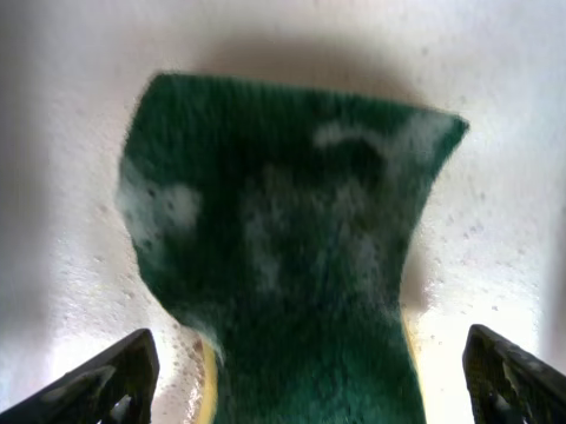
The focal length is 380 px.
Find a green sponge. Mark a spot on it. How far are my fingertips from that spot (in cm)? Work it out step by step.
Where the fingertips would meet: at (309, 348), depth ~ 9.5 cm
Green sponge: at (277, 177), depth ~ 9.1 cm
Forward = object depth - fingertip depth = 9.1 - 9.5 = -0.4 cm
Right of the fingertips ~ -0.7 cm
Down from the fingertips ~ -4.2 cm
Straight-line distance = sqrt(forward**2 + right**2 + down**2) = sqrt((-0.4)**2 + (-0.7)**2 + (-4.2)**2) = 4.3 cm
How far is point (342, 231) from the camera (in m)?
0.09
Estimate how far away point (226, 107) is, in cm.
8.8
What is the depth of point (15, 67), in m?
0.09
